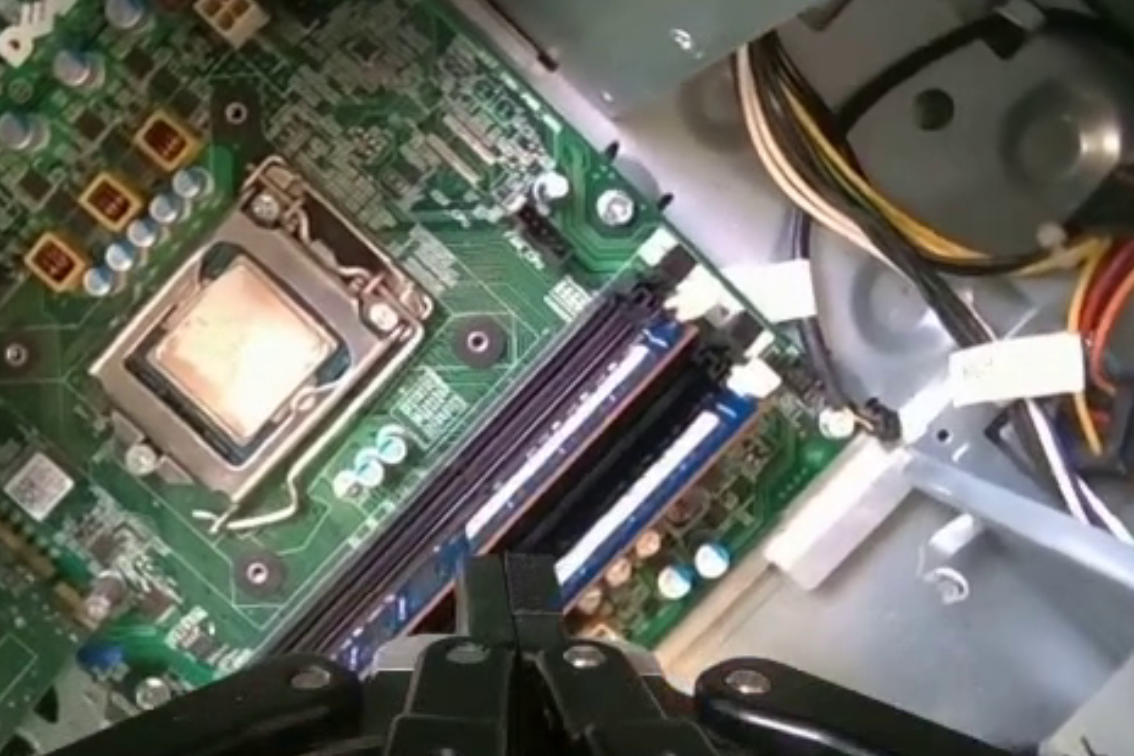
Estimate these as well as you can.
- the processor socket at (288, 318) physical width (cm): 6.7
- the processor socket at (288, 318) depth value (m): 0.215
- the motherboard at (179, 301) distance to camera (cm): 21.5
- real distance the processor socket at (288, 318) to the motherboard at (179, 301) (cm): 2.5
